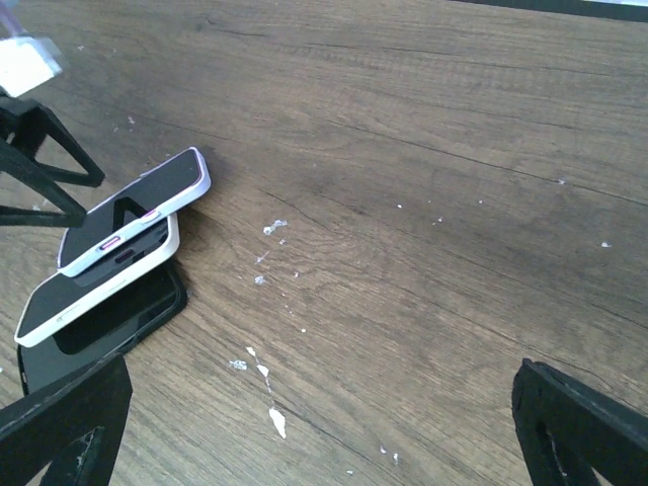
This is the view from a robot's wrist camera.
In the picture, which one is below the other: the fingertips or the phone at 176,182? the fingertips
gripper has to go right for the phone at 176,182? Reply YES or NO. NO
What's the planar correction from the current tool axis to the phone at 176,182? left by 0.132 m / down by 0.026 m
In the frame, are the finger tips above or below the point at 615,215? below
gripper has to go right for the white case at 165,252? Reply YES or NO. NO
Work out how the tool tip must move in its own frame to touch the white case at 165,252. left by 0.129 m / down by 0.068 m / forward by 0.207 m
